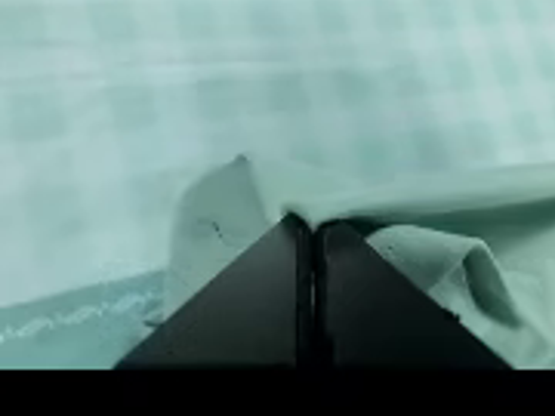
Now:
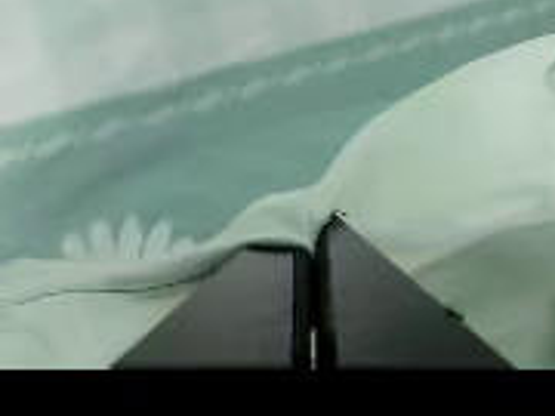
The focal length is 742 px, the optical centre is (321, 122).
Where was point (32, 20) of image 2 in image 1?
[38, 211]
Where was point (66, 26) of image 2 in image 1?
[66, 217]
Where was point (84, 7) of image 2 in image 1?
[83, 202]
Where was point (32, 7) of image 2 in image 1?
[39, 200]
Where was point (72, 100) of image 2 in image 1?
[64, 281]
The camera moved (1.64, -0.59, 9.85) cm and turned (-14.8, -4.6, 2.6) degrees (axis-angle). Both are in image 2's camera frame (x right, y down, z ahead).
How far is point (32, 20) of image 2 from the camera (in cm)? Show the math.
Match in image 1: (38, 211)
Lens distortion: small
With the camera's turn undone = (38, 211) rotated by (14.8, 4.6, -2.6) degrees = (104, 30)
Disparity in x = 104 − 32 = 72 px
Pixels from centre = 104 − 321 = -217 px
Depth = (focal length × move right − pixels from centre × move ahead) / disparity = (742 × 1.64 − (-217) × 9.85) / 72 = (1216.88 − (-2137.45)) / 72 = 3354.33 / 72 = 46.6 cm
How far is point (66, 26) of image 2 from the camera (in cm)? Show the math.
Match in image 1: (66, 217)
Lens distortion: small
With the camera's turn undone = (66, 217) rotated by (14.8, 4.6, -2.6) degrees = (132, 34)
Disparity in x = 132 − 66 = 66 px
Pixels from centre = 132 − 321 = -189 px
Depth = (focal length × move right − pixels from centre × move ahead) / disparity = (742 × 1.64 − (-189) × 9.85) / 66 = (1216.88 − (-1861.65)) / 66 = 3078.53 / 66 = 46.6 cm
